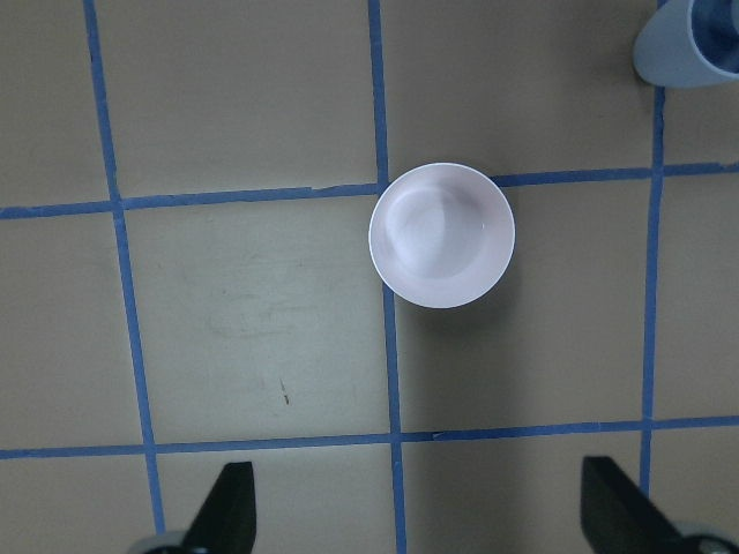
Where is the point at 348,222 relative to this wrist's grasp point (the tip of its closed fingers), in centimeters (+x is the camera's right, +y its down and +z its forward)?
(-3.4, -10.8, 31.8)

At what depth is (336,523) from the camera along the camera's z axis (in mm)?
533

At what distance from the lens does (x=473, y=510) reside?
20.79 inches

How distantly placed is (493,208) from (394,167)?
9.3 centimetres

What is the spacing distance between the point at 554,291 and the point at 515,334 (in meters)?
0.05

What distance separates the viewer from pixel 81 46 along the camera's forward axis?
1.488 feet

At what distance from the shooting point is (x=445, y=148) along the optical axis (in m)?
0.47

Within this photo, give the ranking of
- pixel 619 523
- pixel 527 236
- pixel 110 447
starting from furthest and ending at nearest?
pixel 110 447
pixel 527 236
pixel 619 523

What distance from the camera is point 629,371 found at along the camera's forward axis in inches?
19.69

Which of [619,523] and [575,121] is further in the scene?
[575,121]

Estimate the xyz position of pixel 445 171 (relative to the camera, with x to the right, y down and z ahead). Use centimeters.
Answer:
(5.9, -8.8, 43.9)

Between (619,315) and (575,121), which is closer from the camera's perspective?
(575,121)

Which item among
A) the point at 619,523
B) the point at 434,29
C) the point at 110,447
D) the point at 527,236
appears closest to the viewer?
the point at 619,523

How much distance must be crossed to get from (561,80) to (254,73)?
26.1 cm

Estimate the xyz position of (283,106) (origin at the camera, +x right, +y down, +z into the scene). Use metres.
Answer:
(-0.077, -0.149, 0.461)

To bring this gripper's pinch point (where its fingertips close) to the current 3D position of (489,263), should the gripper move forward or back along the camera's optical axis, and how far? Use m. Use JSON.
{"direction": "forward", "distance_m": 0.295}

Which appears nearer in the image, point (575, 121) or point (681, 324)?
point (575, 121)

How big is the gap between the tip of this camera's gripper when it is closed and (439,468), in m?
0.39

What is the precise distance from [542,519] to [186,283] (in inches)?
16.27

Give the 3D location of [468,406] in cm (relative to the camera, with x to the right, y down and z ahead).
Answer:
(9.1, 12.1, 50.8)

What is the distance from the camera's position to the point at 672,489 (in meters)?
0.52

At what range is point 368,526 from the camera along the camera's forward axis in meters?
0.53

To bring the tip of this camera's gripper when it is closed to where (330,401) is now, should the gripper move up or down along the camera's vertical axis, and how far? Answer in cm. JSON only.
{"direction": "down", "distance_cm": 5.9}

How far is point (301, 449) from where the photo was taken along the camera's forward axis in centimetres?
51.9

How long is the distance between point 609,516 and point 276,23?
1.449 feet

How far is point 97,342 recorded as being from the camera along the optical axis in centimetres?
50.2

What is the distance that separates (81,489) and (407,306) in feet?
1.22
